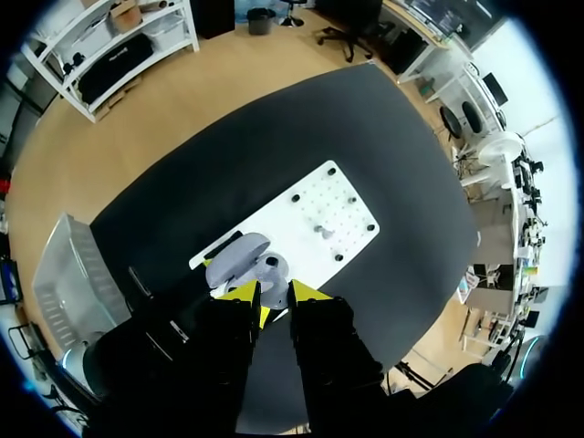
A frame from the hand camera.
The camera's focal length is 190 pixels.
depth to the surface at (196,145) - 30.7 centimeters
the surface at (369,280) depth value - 31.4 centimeters
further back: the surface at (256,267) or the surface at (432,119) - The surface at (432,119)
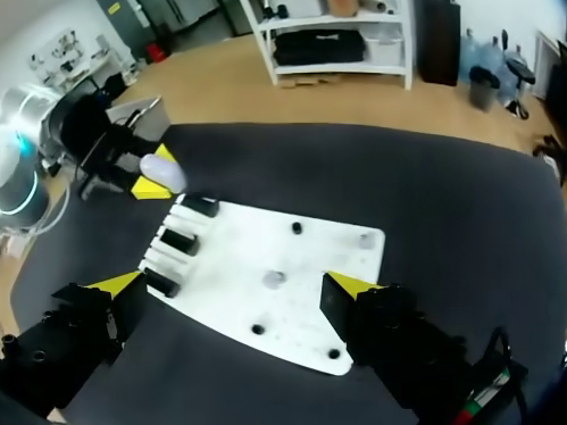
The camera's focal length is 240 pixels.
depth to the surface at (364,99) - 154.4 centimeters
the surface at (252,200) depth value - 32.8 centimeters
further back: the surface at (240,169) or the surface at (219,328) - The surface at (240,169)
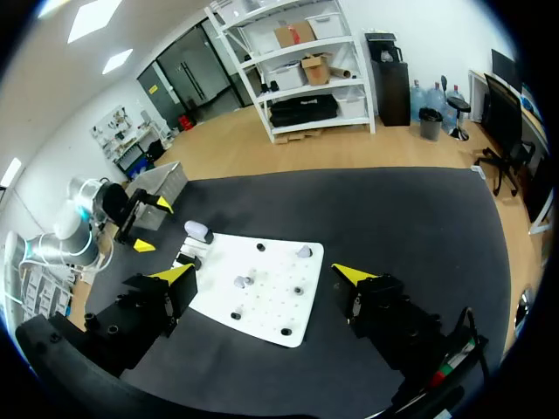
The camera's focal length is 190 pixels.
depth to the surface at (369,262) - 22.7 centimeters
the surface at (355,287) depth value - 7.2 centimeters
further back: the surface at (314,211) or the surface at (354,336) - The surface at (314,211)
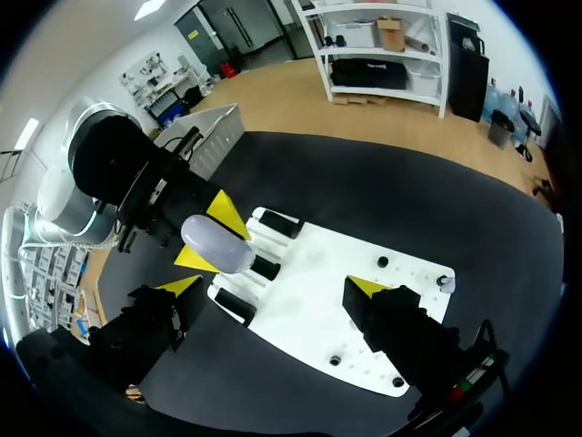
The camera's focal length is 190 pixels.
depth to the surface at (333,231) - 23.7 centimeters
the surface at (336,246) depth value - 22.5 centimeters
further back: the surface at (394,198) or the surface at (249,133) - The surface at (249,133)
